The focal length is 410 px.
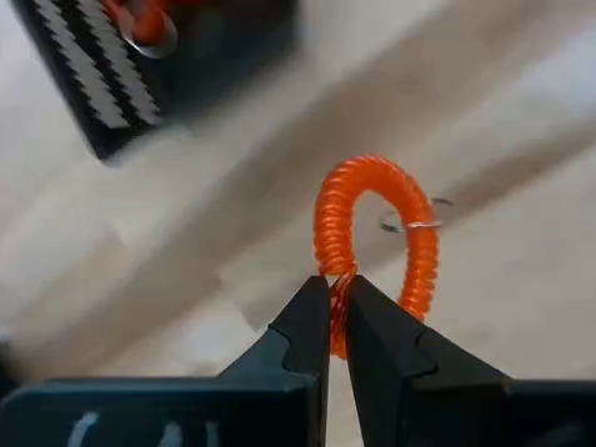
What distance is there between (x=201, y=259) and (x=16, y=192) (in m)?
0.151

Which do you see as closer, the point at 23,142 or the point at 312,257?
the point at 312,257

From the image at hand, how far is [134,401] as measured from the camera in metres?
0.035

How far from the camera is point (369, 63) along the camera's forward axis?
191 millimetres

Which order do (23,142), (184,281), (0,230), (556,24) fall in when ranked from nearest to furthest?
(556,24) → (184,281) → (23,142) → (0,230)

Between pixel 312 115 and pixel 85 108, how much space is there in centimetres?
10.6

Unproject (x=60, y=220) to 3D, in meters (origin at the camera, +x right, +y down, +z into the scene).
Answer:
(-0.160, -0.002, 0.274)

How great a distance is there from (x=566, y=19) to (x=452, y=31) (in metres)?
0.044

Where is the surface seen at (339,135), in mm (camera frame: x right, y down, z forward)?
(21, -44, 202)

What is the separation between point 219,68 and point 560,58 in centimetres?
15.8

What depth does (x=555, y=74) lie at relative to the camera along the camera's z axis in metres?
0.167

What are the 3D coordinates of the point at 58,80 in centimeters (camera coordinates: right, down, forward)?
(-10.8, -6.4, 18.3)

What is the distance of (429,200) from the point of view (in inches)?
7.63

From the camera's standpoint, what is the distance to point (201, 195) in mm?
234

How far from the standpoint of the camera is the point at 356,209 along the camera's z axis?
0.207 m

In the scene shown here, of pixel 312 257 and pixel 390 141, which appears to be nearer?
pixel 390 141

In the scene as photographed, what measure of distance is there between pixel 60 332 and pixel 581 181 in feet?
1.098

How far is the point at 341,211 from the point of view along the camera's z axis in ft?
0.346

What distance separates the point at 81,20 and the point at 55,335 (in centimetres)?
21.7

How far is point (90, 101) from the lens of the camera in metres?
0.188

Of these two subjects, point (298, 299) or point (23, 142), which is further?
point (23, 142)

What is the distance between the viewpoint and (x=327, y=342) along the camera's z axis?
0.074 metres

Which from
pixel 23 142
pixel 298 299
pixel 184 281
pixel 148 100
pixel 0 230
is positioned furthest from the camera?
pixel 0 230
